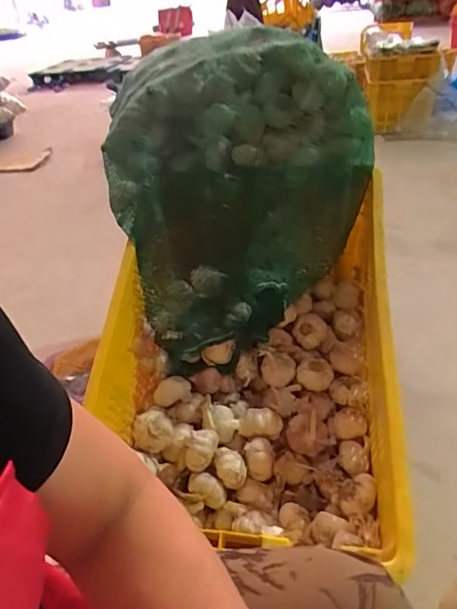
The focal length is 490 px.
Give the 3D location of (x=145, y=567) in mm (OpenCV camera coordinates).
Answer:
(-52, 165, 304)

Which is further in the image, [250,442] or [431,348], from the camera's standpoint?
[431,348]

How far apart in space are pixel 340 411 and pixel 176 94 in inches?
20.68

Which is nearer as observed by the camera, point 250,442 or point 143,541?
point 143,541

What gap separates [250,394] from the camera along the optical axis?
73.7 centimetres

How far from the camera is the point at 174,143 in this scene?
0.761m

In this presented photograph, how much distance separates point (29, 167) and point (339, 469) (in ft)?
7.531

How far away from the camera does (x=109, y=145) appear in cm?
73.8

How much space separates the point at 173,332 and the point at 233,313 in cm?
9.2

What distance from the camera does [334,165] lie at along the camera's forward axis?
658mm

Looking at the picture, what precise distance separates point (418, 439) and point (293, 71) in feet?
2.782

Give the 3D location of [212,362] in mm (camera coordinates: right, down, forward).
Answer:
(-24, 85, 715)

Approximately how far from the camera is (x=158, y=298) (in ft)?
2.398

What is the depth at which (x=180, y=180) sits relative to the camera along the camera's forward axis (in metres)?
0.714

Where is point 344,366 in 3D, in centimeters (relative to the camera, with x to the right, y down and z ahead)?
(16.8, 8.9, 70.3)

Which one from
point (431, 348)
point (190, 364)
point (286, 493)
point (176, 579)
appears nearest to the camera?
point (176, 579)

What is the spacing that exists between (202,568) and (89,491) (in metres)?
0.088

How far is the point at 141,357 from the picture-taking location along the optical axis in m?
0.708

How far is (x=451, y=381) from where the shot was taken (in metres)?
1.055

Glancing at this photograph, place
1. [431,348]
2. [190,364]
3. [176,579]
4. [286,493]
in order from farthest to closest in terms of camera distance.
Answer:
[431,348] → [190,364] → [286,493] → [176,579]

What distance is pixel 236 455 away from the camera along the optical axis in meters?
0.648

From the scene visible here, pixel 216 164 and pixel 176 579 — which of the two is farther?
pixel 216 164

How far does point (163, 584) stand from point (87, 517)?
6.4cm
